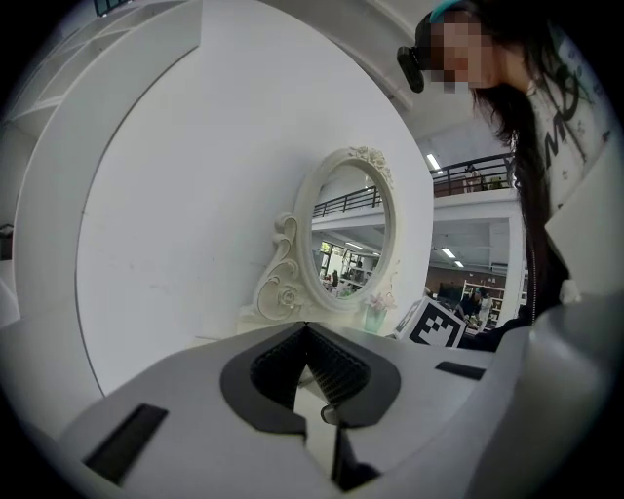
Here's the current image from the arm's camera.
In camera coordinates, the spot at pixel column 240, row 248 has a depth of 0.405m.
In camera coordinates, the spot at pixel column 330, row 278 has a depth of 0.520m.
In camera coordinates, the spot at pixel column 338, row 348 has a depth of 0.071m.
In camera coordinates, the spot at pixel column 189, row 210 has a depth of 0.335m.
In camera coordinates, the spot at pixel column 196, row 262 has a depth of 0.350m.
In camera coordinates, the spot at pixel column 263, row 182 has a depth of 0.423m.
